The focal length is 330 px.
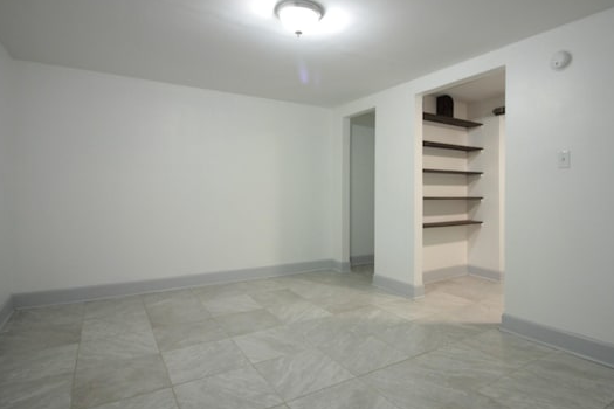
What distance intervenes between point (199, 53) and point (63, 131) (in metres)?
1.78

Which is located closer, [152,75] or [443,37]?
[443,37]

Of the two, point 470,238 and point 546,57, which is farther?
point 470,238

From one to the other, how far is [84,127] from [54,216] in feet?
3.27

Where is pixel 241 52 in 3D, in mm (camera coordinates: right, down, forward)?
(-594, -1415, 3114)

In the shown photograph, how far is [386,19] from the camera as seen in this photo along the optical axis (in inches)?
95.3

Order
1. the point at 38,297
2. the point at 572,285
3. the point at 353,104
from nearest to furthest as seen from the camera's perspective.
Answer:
1. the point at 572,285
2. the point at 38,297
3. the point at 353,104

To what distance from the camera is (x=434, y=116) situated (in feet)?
13.9

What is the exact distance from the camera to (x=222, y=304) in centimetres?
368

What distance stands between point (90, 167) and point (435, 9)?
376cm

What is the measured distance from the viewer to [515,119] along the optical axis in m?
2.73

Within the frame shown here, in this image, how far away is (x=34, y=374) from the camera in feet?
7.67

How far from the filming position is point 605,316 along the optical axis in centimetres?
222

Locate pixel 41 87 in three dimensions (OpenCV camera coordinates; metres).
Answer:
(-2.71, -1.21, 3.63)

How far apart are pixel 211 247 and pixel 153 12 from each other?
9.12 ft

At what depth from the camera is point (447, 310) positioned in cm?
336

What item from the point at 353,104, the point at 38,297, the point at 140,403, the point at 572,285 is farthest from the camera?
the point at 353,104

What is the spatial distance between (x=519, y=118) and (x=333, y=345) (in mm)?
2433

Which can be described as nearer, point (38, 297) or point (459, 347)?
point (459, 347)

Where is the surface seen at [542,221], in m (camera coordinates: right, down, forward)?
(1.90, 0.14, 2.56)

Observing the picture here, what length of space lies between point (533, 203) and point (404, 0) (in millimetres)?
1878

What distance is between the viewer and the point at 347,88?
415 centimetres

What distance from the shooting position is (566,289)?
242cm
